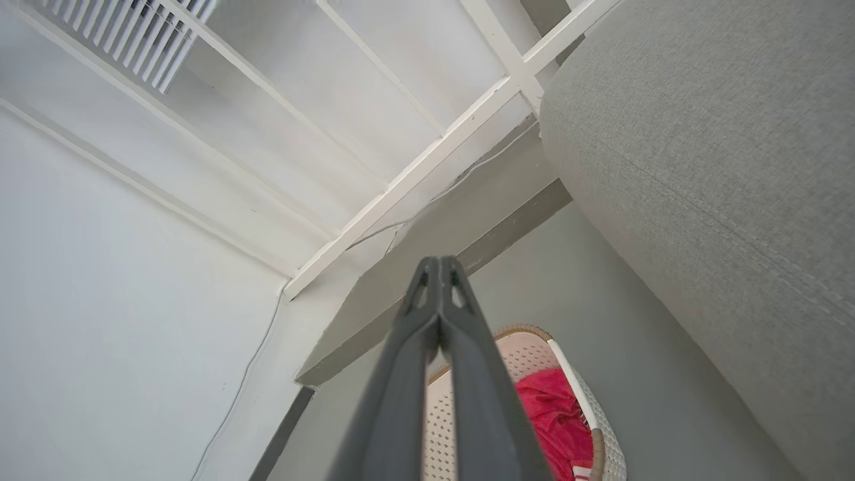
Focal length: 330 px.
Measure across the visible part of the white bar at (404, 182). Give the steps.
Physical size: about 80.7 cm
Endpoints: (285, 296), (513, 81)
Size in the image = sqrt((513 - 285)^2 + (296 - 81)^2) = 313 px
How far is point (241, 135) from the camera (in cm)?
89.6
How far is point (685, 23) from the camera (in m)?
0.24
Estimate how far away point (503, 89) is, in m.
0.68
